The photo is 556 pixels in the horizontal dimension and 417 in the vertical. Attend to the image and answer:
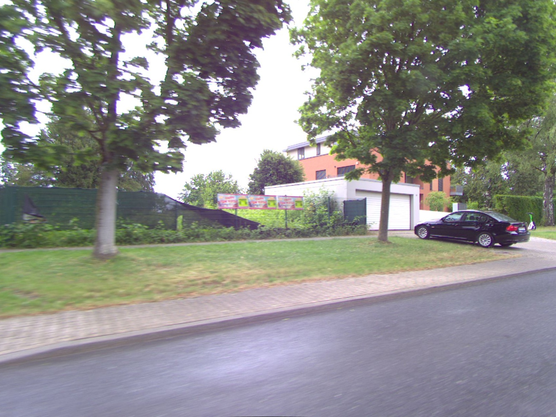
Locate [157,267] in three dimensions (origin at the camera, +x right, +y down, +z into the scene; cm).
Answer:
(-254, 121, 718)

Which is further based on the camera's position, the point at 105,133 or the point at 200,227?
the point at 200,227

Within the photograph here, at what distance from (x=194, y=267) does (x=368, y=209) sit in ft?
52.7

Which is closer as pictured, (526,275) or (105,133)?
(105,133)

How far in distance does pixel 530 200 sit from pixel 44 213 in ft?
125

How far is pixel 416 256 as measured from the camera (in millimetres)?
9869

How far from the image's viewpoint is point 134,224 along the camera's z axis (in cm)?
1140

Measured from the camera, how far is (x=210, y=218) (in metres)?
13.8

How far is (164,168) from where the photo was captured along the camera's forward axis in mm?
8755

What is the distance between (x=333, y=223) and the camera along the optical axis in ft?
56.3

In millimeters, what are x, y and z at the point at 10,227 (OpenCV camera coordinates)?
(-8044, 553, 10118)

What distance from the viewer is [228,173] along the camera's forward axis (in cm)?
5948

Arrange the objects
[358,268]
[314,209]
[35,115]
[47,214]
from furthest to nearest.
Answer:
[314,209]
[47,214]
[358,268]
[35,115]

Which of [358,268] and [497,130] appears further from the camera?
[497,130]

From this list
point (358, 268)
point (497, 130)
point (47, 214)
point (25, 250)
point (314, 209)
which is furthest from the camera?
point (314, 209)

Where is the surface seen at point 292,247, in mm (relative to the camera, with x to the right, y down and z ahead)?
(452, 1137, 10480)

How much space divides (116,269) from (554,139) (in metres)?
27.0

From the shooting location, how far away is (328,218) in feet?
63.2

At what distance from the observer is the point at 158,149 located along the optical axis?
6.47 m

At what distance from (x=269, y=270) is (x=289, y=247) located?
2918mm

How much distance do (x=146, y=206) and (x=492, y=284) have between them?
10.8 meters

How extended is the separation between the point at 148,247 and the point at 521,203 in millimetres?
32921

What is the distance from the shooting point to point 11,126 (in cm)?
609
